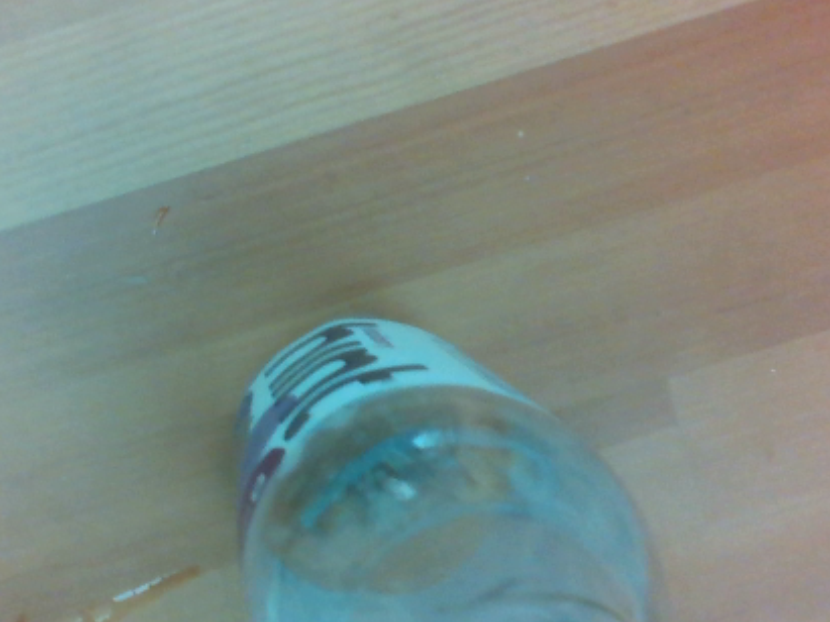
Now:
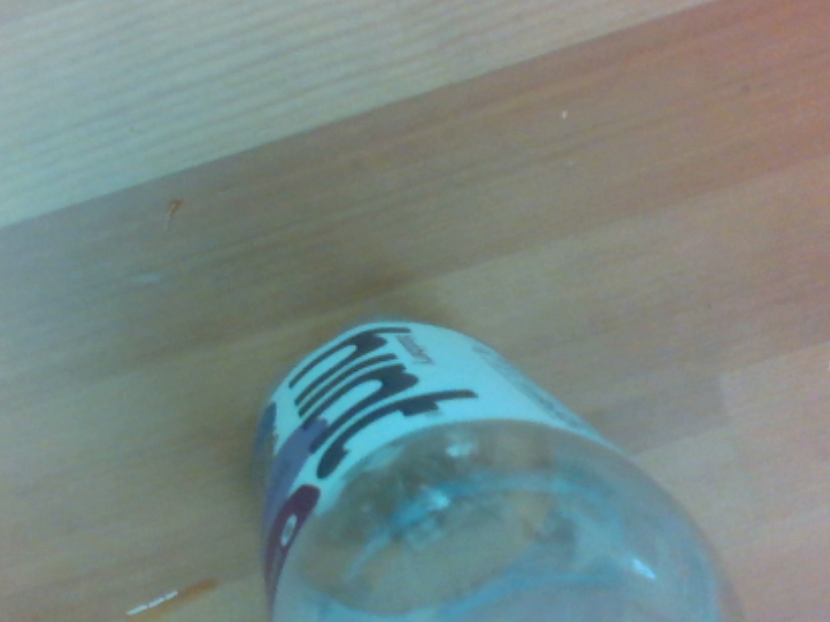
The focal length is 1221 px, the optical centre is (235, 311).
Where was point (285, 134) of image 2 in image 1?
[265, 148]
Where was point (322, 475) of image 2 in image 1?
[288, 438]
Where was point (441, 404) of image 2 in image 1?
[394, 375]
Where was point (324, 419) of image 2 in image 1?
[293, 395]
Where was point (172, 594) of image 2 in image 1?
[156, 580]
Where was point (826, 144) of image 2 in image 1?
[764, 163]
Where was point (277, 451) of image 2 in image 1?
[252, 429]
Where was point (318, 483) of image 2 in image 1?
[284, 445]
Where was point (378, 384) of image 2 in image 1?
[342, 363]
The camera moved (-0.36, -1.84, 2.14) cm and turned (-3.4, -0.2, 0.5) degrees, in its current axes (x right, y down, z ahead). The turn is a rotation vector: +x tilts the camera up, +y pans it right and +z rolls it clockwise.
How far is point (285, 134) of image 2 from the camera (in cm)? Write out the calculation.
Same point in image 1: (265, 148)
Lens distortion: small
With the camera's turn undone = (265, 148) rotated by (3.4, 0.2, -0.5) degrees = (268, 73)
Parallax in y = 73 - 134 = -61 px
Pixels from centre = 73 - 311 = -238 px
Depth = (focal length * move down - pixels from centre * move ahead) / parallax = (1221 * (-1.84) - (-238) * 2.14) / (-61) = (-2246.64 - (-509.32)) / (-61) = -1737.32 / (-61) = 28.5 cm
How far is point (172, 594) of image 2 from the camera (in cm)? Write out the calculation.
Same point in image 1: (156, 580)
Lens distortion: small
With the camera's turn undone = (156, 580) rotated by (3.4, 0.2, -0.5) degrees = (163, 506)
Parallax in y = 506 - 594 = -88 px
Pixels from centre = 506 - 311 = 195 px
Depth = (focal length * move down - pixels from centre * move ahead) / parallax = (1221 * (-1.84) - 195 * 2.14) / (-88) = (-2246.64 - 417.3) / (-88) = -2663.94 / (-88) = 30.3 cm
